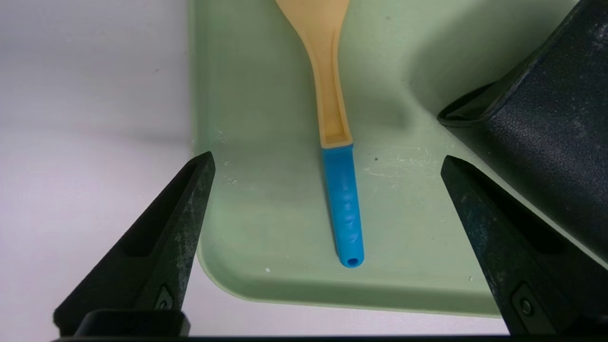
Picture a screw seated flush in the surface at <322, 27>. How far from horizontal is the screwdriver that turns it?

Approximately 84 deg.

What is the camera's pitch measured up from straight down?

Approximately 20 deg.

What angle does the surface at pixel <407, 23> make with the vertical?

Approximately 89 deg.

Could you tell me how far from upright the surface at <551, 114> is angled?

Approximately 86 deg.

